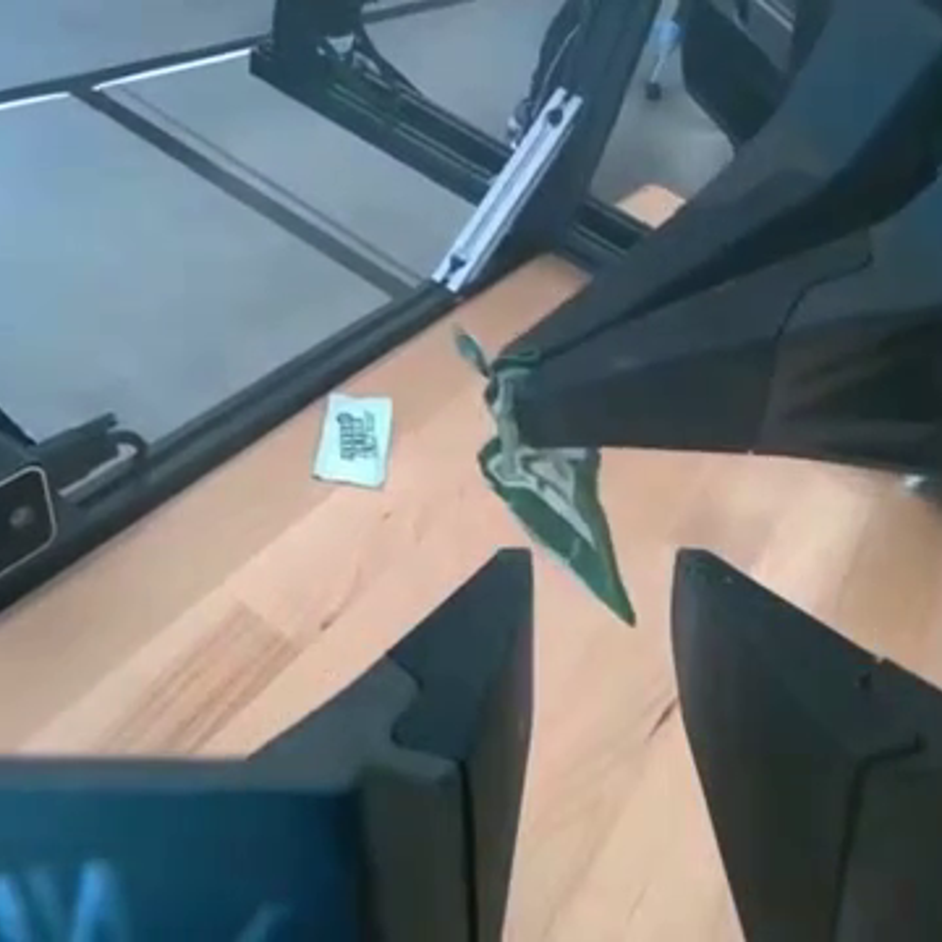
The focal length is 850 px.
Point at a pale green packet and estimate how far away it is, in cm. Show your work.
Location: (558, 498)
Edge pixels: (509, 507), (583, 448)
Size in pixels = sqrt((583 - 509)^2 + (507 - 448)^2) = 95 px
Real size: about 1.4 cm
Depth = focal length * real size / size in pixels = 850 * 1.4 / 95 = 12.5 cm
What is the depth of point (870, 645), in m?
0.444
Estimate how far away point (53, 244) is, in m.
1.578
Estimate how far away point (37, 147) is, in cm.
176.8
